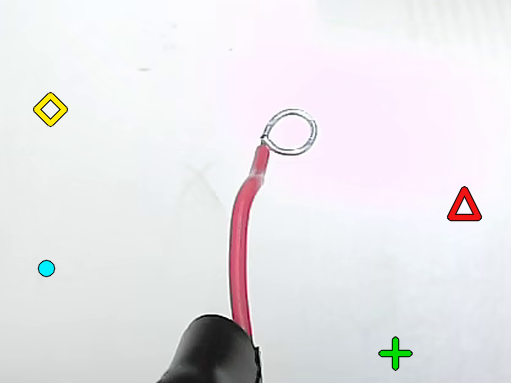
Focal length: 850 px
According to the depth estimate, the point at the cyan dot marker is 247 mm from the camera.
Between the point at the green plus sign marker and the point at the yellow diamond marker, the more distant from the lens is the point at the yellow diamond marker.
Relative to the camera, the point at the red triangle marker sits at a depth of 248 mm.
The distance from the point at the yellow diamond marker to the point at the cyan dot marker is 55 mm.
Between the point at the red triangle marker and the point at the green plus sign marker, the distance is 51 mm.
